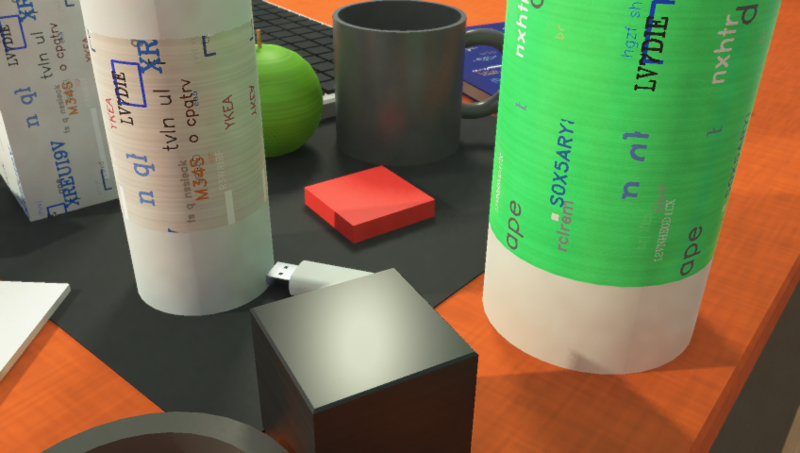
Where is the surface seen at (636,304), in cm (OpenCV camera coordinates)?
(8.4, 2.8, 26.0)

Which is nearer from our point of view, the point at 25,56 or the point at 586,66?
the point at 586,66

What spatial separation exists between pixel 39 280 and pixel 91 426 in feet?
0.334

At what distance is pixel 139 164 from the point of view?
0.271 m

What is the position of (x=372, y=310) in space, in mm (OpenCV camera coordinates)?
(-8, 26, 223)

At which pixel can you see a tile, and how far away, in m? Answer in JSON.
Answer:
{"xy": [369, 203], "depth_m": 0.370}

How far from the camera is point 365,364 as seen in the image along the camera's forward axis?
0.662 feet

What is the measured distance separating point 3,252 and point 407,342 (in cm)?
23.2

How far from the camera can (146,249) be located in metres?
0.292

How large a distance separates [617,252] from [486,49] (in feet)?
1.265

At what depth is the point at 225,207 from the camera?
0.285 meters

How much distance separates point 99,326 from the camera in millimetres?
297

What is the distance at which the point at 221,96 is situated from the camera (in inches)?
10.43

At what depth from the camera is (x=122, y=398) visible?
0.860 ft

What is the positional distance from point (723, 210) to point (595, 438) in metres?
0.092

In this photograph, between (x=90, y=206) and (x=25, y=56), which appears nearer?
(x=25, y=56)

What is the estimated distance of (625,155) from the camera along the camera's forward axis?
0.233m

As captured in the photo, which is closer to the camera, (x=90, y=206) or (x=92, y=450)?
(x=92, y=450)
